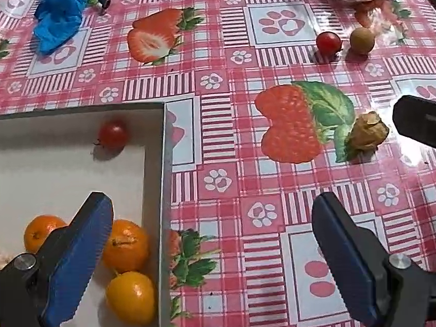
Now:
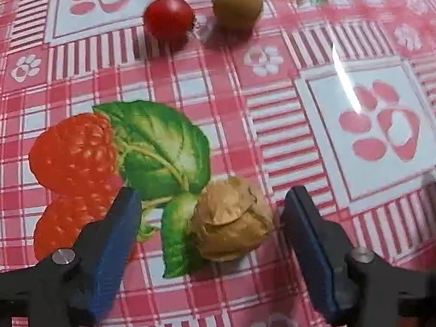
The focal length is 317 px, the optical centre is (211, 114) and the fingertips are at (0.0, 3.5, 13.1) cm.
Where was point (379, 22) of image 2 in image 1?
[431, 57]
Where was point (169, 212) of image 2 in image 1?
[337, 132]
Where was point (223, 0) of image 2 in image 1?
[359, 38]
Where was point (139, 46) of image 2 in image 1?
[311, 56]
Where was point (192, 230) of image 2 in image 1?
[350, 138]
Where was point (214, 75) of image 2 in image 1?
[352, 74]
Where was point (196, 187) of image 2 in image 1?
[349, 122]
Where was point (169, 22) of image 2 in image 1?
[330, 46]
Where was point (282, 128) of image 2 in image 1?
[385, 101]
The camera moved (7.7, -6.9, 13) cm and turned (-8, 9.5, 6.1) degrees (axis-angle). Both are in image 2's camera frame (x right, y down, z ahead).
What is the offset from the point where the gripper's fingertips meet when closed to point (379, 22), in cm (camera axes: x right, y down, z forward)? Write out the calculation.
Same point in image 1: (431, 57)
Lens distortion: too large to triangulate
Estimated depth: about 16.8 cm
Right of the camera: about 10.2 cm
Down from the camera: about -5.6 cm
From the fingertips = (right, down, depth) - fingertips = (10.2, -5.6, 16.8) - (0.0, 3.5, 13.1) = (10.2, -9.1, 3.7) cm
Would the fingertips close on that exact spot? no
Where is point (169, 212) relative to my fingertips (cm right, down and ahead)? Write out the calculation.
Same point in image 1: (337, 132)
Lens distortion: small
With the camera's turn undone = (337, 132) rotated by (8, -9.5, -6.1) degrees = (279, 78)
Shift in y = 78 - 212 = -134 px
Pixels from centre = 78 - 114 = -36 px
Depth = (focal length * move down - pixels from centre * move ahead) / shift = (317 * (-6.9) - (-36) * 13) / (-134) = (-2187.3 - (-468)) / (-134) = -1719.3 / (-134) = 12.8 cm
Right of the camera: about -1.8 cm
Down from the camera: about 4.1 cm
From the fingertips = (right, down, depth) - fingertips = (-1.8, 4.1, 12.8) - (0.0, 3.5, 13.1) = (-1.8, 0.6, -0.3) cm
Would the fingertips close on that exact spot? yes
